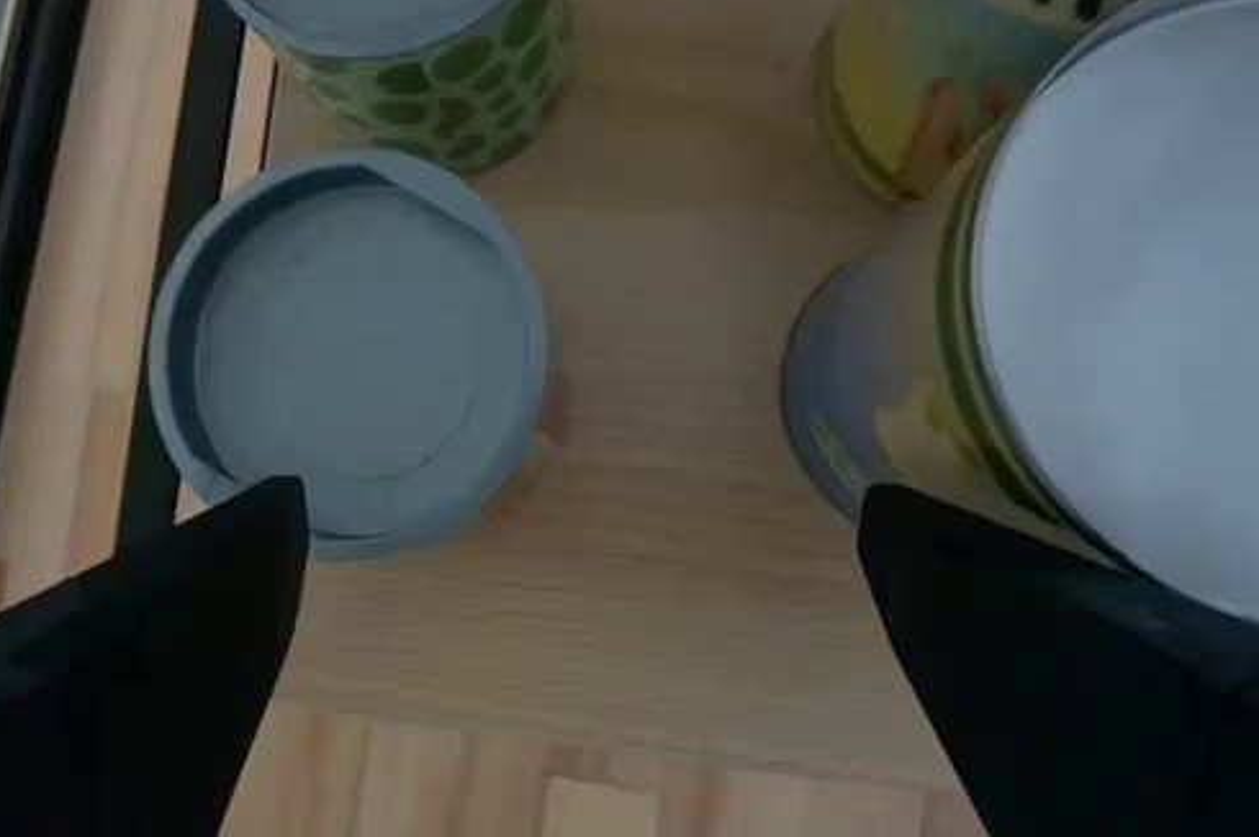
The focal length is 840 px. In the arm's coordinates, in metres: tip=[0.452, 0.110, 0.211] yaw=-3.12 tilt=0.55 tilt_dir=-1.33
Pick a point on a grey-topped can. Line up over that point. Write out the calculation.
Grey-topped can: pixel (348, 350)
Where the gripper would land: (621, 534)
Offset right in the image ≈ -0.041 m
Offset up in the image ≈ 0.029 m
Image right, in the arm's axes = (cos(yaw), sin(yaw)) = (cos(-3.12), sin(-3.12)) = (-1.000, -0.022)
Image up, in the arm's axes = (-sin(yaw), cos(yaw)) = (0.022, -1.000)
Move = offset right × image right + offset up × image up = -0.041 × (-1.000, -0.022) + 0.029 × (0.022, -1.000) = (0.042, -0.028) m
Target = tip + move = (0.452, 0.110) + (0.042, -0.028) = (0.494, 0.082) m
Distance to move = √(0.042² + (-0.028)²) = 0.050 m
Lined up before the move (within 0.02 m)? 0.050 ≥ 0.02, so no
